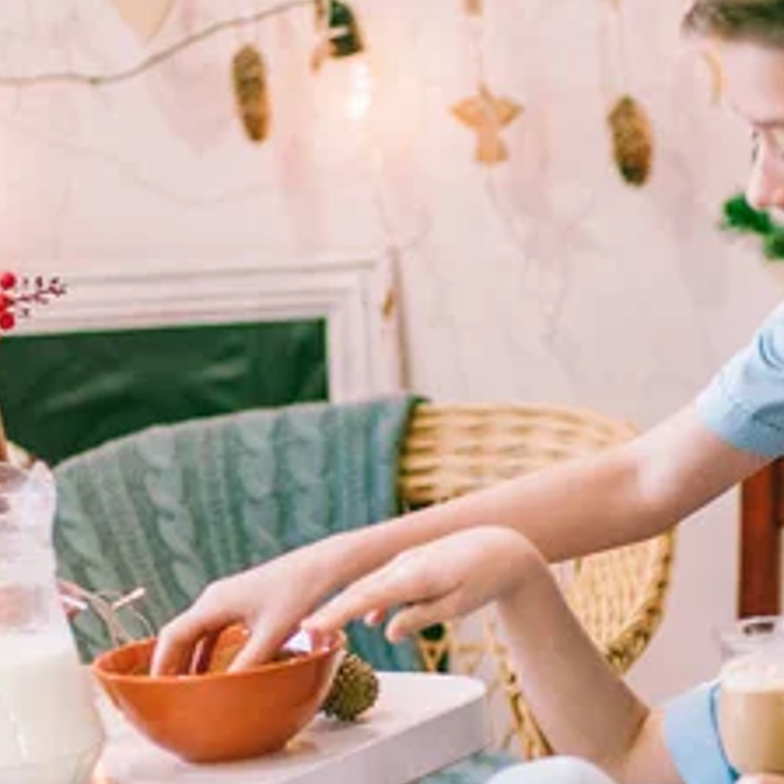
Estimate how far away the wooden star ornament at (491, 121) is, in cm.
339.6
